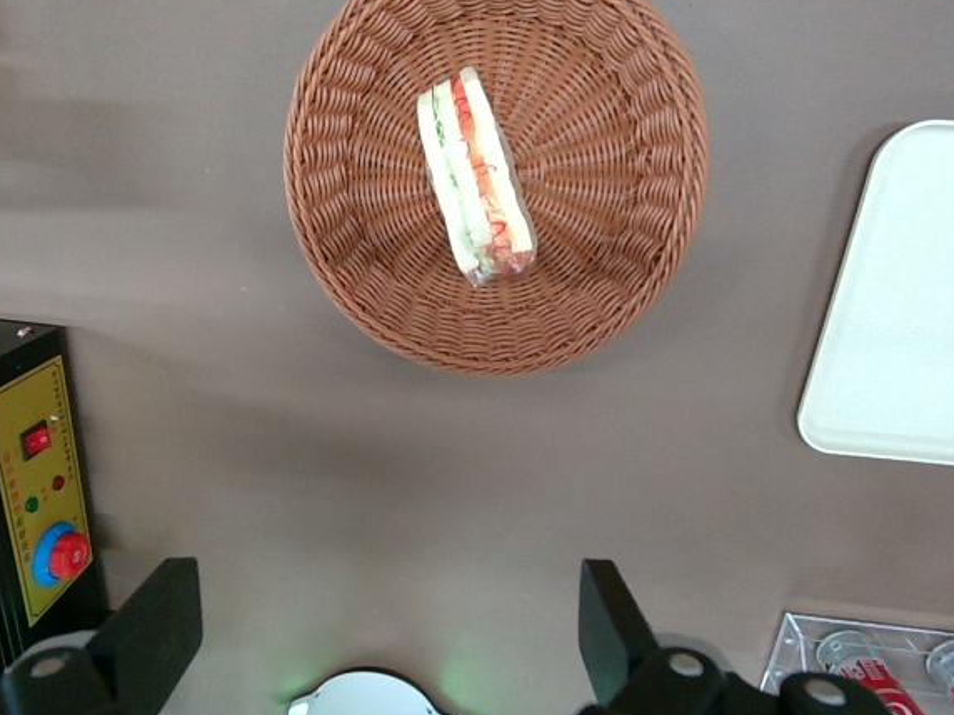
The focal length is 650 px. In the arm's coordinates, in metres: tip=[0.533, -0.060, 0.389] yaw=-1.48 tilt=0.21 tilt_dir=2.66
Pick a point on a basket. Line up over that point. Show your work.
Basket: pixel (584, 70)
Spot straight below the gripper: (479, 267)
Error right in the image ≈ 0.074 m
Error up in the image ≈ 0.145 m
Image right, in the arm's axes = (cos(yaw), sin(yaw)) = (cos(-1.48), sin(-1.48)) = (0.091, -0.996)
Image up, in the arm's axes = (-sin(yaw), cos(yaw)) = (0.996, 0.091)
Move = error right * image right + error up * image up = 0.074 * (0.091, -0.996) + 0.145 * (0.996, 0.091) = (0.151, -0.061) m
Target = tip + move = (0.533, -0.060) + (0.151, -0.061) = (0.684, -0.121) m
Distance to move = sqrt(0.151^2 + (-0.061)^2) = 0.163 m
Lined up to begin with (within 0.02 m)? 0.163 >= 0.02, so no
